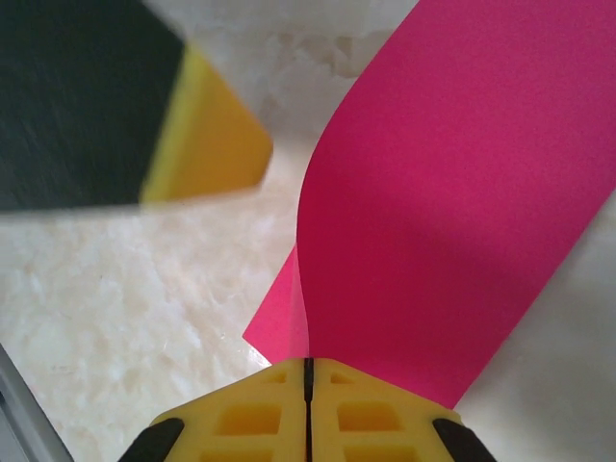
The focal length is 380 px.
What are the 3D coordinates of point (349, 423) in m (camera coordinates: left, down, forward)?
(-0.008, 0.035, 0.071)

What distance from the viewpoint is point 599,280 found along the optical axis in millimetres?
124

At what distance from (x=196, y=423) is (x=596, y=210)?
0.14 meters

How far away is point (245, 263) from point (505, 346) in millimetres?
120

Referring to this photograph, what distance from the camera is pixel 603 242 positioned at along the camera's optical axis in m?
0.12

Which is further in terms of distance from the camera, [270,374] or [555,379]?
[555,379]

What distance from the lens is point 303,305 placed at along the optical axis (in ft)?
0.55

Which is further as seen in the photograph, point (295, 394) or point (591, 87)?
point (591, 87)

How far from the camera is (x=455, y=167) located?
5.77 inches

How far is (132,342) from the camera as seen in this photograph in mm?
220

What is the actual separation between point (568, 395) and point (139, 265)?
21.8 centimetres

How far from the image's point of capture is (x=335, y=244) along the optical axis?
16.5cm

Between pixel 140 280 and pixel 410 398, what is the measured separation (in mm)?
196

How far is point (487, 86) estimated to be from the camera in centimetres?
14.5

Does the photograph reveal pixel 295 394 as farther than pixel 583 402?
No

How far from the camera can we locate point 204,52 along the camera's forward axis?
0.762 feet

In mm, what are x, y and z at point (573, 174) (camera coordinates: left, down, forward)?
(-91, -21, 129)

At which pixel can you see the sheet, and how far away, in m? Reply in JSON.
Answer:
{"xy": [452, 212], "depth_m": 0.145}
